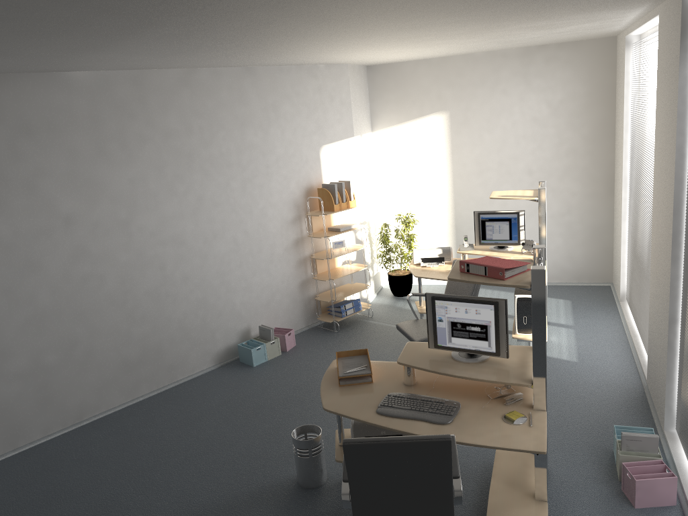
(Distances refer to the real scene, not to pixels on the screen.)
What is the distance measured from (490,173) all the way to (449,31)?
129 inches

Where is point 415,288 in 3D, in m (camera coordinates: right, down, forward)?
(0.98, 0.42, 8.19)

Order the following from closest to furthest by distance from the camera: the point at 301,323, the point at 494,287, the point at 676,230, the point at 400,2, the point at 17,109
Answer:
1. the point at 400,2
2. the point at 676,230
3. the point at 17,109
4. the point at 301,323
5. the point at 494,287

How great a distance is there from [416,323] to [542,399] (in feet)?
6.86

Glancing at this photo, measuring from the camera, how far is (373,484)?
2790 mm

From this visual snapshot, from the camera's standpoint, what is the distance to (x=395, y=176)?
318 inches

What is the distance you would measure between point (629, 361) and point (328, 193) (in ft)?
11.4

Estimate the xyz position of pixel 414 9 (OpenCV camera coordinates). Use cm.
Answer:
(39, -139, 333)

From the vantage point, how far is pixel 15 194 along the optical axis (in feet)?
15.5

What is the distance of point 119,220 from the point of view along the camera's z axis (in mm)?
5323

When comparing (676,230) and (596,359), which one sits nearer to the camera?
(676,230)

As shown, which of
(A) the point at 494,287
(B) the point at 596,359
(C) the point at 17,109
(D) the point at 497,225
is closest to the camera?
(C) the point at 17,109

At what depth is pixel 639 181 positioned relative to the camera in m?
5.73

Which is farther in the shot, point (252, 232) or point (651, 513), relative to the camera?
point (252, 232)

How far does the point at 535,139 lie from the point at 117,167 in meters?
4.91

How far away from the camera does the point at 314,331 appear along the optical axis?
6959mm

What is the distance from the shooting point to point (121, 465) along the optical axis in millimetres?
4580

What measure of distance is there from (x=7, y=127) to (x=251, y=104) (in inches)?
92.5

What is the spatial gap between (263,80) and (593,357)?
4.30 m

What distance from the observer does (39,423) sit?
16.5 feet

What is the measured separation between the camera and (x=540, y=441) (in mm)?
3081

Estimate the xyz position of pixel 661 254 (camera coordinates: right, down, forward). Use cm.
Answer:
(228, -3, 428)

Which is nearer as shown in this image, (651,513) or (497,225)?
(651,513)
